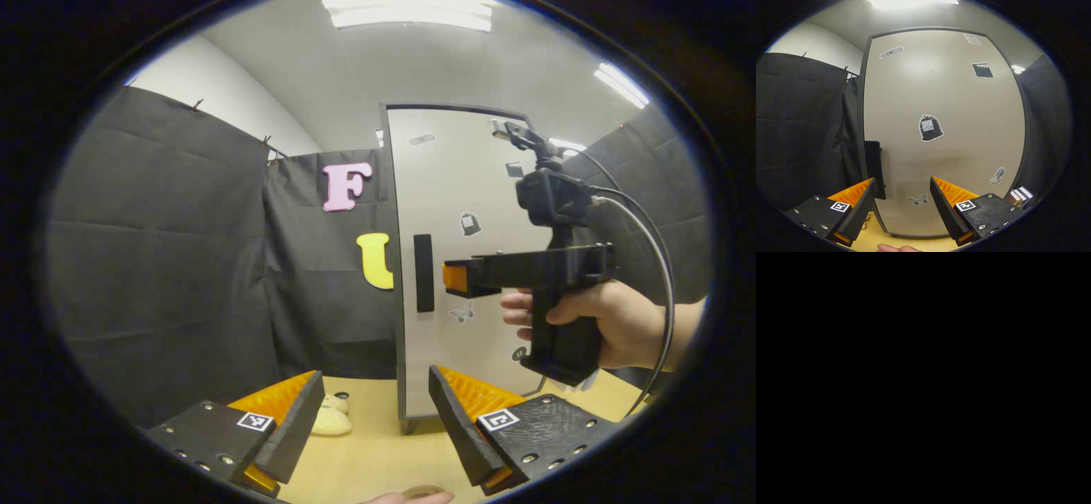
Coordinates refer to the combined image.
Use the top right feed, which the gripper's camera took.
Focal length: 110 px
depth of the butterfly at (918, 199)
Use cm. 20.3 cm.
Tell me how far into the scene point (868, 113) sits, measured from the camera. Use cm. 21.0 cm.
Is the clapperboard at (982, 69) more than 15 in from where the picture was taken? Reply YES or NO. NO.
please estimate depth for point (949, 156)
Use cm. 19.9 cm.
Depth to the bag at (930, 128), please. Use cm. 20.2 cm.
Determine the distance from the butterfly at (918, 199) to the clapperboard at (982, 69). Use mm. 353 mm.
